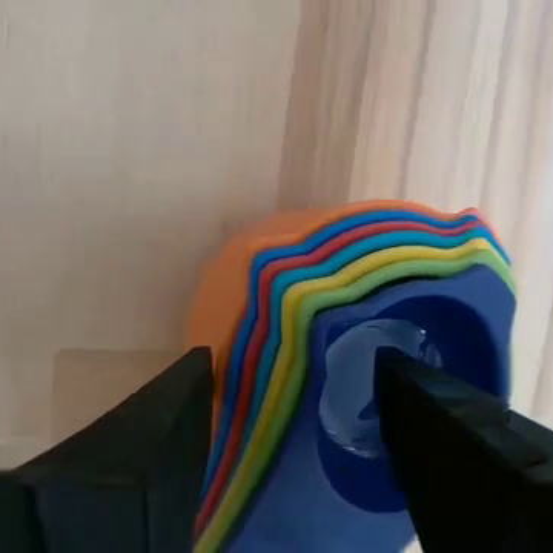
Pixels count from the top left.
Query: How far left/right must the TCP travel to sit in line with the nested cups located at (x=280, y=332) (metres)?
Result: left by 0.005 meters
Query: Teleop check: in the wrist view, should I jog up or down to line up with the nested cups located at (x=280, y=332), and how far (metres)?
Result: up by 0.011 meters
